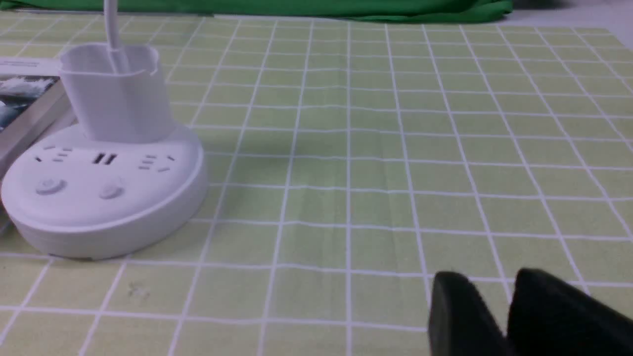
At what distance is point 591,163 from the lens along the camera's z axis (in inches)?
14.57

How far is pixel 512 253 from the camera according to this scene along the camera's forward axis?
29.8 centimetres

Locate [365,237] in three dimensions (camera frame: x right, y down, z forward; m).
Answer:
(0.027, 0.035, 0.308)

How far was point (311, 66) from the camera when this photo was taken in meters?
0.50

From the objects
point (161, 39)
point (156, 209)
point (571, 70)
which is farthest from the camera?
point (161, 39)

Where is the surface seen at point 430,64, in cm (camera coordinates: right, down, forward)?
(11.7, -13.6, 50.1)

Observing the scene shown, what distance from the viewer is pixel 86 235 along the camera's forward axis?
27.7 centimetres

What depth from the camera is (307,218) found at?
321mm

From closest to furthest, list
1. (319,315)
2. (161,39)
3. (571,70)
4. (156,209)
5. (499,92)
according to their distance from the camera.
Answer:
(319,315) → (156,209) → (499,92) → (571,70) → (161,39)

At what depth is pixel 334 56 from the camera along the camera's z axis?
0.52 m

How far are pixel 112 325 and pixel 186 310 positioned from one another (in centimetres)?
4.1

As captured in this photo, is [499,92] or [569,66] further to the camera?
[569,66]

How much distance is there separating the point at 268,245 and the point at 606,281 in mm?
216

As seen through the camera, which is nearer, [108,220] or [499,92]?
[108,220]

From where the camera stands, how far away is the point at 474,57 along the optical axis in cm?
51.2

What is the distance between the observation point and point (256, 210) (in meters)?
0.33

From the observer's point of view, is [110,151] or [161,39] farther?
[161,39]

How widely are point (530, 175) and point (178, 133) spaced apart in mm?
278

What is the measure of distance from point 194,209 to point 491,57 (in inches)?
14.88

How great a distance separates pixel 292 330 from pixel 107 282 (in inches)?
4.76

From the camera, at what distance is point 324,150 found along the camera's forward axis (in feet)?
1.26

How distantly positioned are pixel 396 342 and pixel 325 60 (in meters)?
0.35

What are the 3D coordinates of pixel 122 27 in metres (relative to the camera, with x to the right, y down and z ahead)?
(-0.260, -0.204, 0.578)
